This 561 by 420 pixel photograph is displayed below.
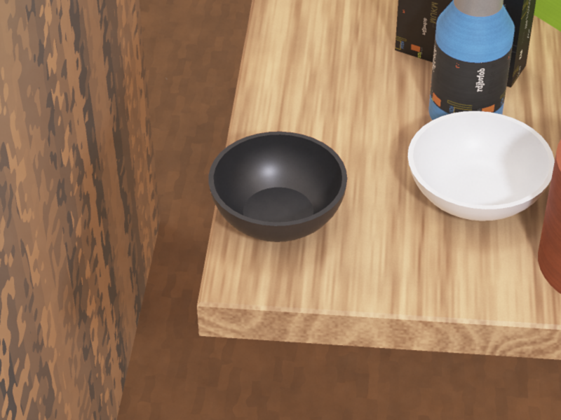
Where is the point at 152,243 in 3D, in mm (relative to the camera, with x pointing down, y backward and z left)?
(43, -1706, 160)

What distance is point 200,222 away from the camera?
175.4 centimetres

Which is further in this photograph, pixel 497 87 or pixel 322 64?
pixel 322 64

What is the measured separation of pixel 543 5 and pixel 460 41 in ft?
0.506

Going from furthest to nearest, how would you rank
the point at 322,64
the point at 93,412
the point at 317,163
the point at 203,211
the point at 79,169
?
the point at 203,211 > the point at 93,412 > the point at 79,169 > the point at 322,64 > the point at 317,163

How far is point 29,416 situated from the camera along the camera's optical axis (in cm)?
112.8

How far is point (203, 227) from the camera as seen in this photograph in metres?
1.748

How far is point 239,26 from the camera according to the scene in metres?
2.055

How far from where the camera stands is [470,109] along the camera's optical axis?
86.4 centimetres

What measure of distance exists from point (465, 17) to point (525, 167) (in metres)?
0.100

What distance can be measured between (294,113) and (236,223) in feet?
0.444

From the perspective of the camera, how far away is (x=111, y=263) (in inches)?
56.96

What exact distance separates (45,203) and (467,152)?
0.424 meters

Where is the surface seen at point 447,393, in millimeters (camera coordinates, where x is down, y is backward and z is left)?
(210, -1554, -191)

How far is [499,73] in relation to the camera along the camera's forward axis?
0.851m

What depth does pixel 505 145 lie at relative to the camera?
2.793ft

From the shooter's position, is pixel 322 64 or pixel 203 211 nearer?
pixel 322 64
